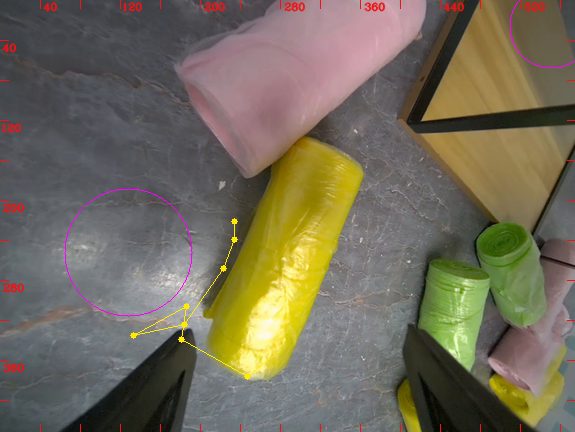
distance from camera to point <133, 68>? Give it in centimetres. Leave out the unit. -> 12.4
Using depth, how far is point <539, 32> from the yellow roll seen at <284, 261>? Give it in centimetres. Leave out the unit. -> 34.2
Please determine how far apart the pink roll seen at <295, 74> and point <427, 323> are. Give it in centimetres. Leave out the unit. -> 25.7
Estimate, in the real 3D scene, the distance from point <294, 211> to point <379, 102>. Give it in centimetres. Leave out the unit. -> 12.0
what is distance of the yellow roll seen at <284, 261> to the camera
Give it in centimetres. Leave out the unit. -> 13.3
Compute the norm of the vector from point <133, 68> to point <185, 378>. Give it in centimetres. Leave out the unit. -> 13.9
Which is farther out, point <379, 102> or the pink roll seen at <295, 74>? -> point <379, 102>
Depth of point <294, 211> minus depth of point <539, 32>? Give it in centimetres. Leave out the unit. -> -10.0
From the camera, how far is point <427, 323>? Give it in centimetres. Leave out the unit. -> 24.7
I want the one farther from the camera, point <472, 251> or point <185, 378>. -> point <472, 251>
